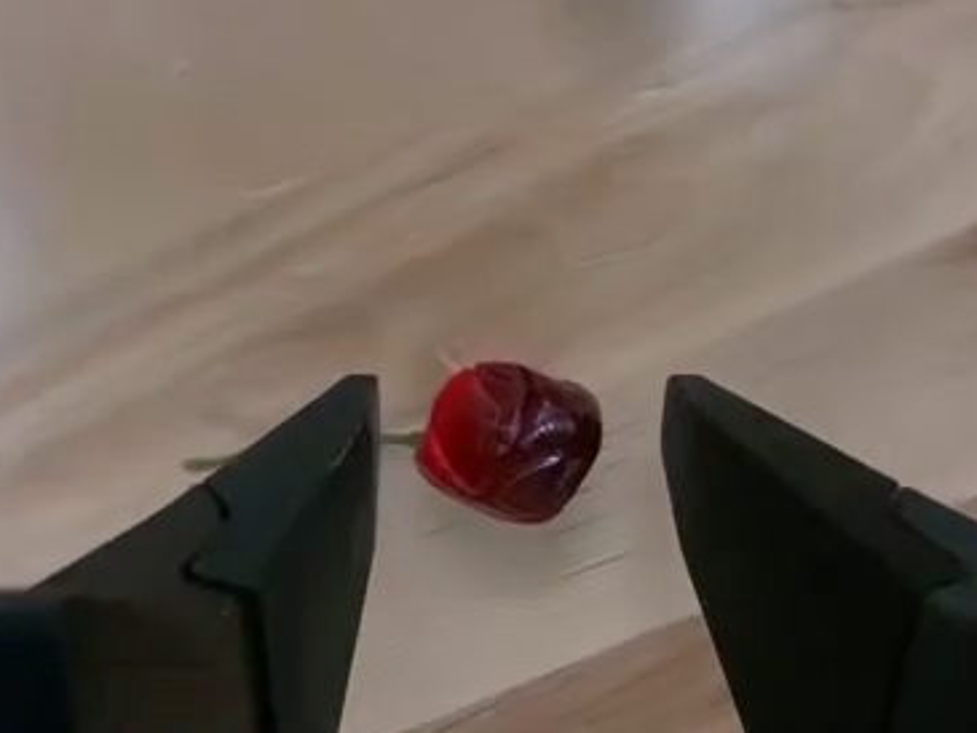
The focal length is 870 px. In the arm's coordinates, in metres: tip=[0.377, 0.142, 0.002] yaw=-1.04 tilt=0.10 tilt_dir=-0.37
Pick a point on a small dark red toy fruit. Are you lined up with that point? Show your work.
Small dark red toy fruit: pixel (509, 448)
Spot straight below the gripper: (538, 420)
Error right in the picture ≈ -0.004 m
Error up in the picture ≈ -0.002 m
Picture right, in the arm's axes = (cos(yaw), sin(yaw)) = (cos(-1.04), sin(-1.04)) = (0.506, -0.862)
Picture up, in the arm's axes = (-sin(yaw), cos(yaw)) = (0.862, 0.506)
Move = error right × picture right + error up × picture up = -0.004 × (0.506, -0.862) + (-0.002) × (0.862, 0.506) = (-0.004, 0.002) m
Target = tip + move = (0.377, 0.142) + (-0.004, 0.002) = (0.373, 0.144) m
Length of the move = √((-0.004)² + 0.002²) = 0.004 m
Lined up (within 0.02 m)? 0.004 < 0.02, so yes
